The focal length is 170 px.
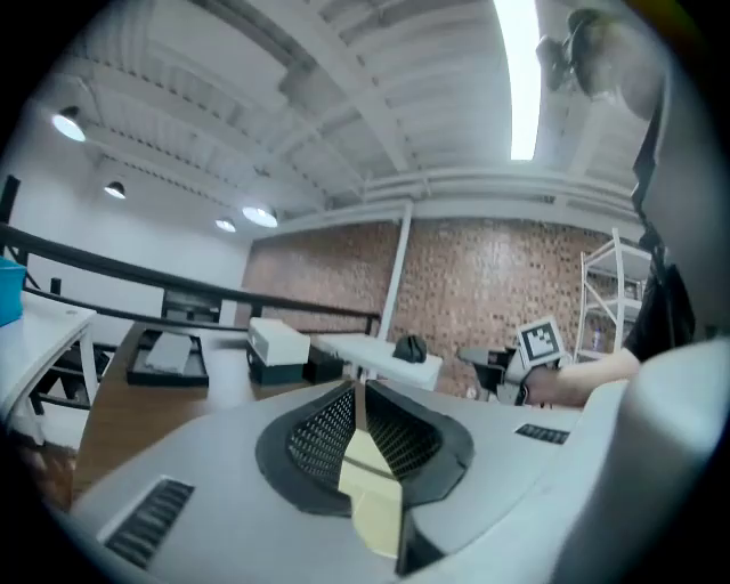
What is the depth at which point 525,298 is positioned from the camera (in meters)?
1.39

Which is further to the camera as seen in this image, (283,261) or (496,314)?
(283,261)

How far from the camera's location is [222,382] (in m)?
0.39

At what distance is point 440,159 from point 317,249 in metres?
2.58

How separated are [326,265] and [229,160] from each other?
9.108ft

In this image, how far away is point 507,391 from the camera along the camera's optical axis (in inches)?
8.19

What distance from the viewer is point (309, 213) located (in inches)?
155.80

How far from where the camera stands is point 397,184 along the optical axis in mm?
2139

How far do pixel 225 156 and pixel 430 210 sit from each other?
366.9 cm

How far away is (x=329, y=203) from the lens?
332.6cm

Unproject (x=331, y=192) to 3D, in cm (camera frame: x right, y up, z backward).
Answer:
(-65.2, 189.6, -309.0)

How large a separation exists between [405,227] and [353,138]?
4.393ft

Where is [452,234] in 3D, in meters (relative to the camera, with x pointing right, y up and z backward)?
(1.074, 0.668, -1.933)

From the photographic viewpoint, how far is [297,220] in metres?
3.69

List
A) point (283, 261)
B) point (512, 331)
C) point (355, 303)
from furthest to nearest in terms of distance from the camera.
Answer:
point (283, 261) > point (355, 303) > point (512, 331)

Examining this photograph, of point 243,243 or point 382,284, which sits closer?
point 382,284

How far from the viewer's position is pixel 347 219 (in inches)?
115.65
